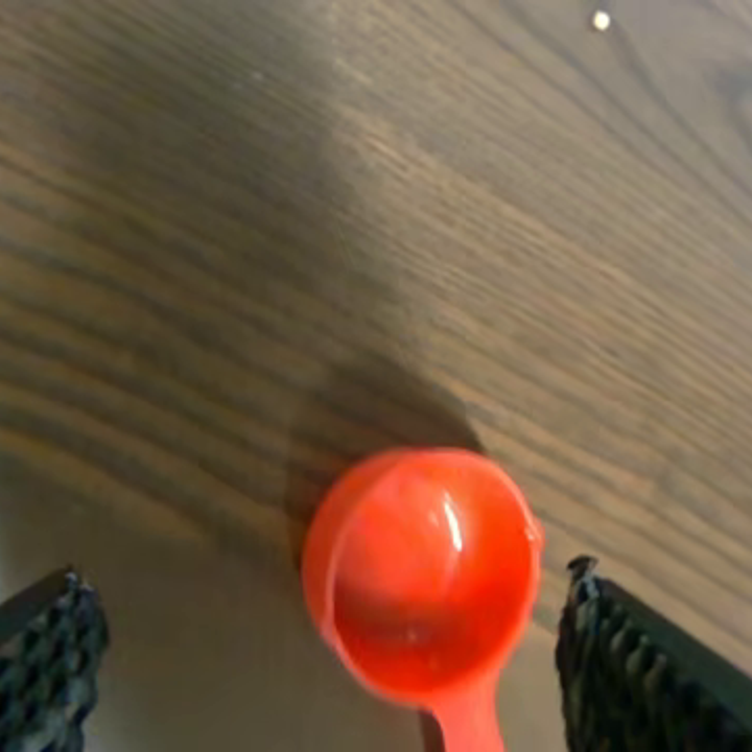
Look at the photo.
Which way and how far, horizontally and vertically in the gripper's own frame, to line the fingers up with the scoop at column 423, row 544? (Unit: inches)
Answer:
It's 1.0 in to the right and 2.4 in down.
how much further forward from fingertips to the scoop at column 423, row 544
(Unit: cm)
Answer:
I'd say 8.8 cm.
